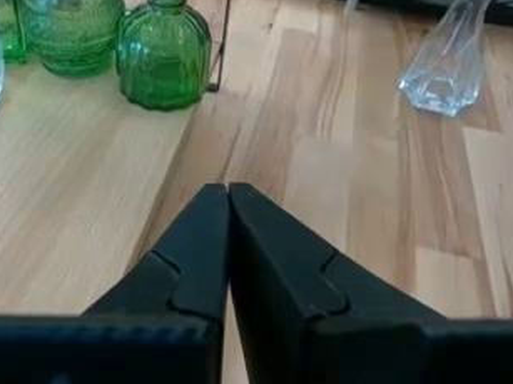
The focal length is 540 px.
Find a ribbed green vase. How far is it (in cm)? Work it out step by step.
Pixel: (166, 37)
Edges: (117, 44), (209, 44)
Apparent size = 209 - 117 = 92 px
Physical size ≈ 6.3 cm
Distance from the camera = focal length * physical size / apparent size = 540 * 6.3 / 92 = 37.0 cm
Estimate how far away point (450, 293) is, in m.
0.325
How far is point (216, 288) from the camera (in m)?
0.064
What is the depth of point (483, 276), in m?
0.336
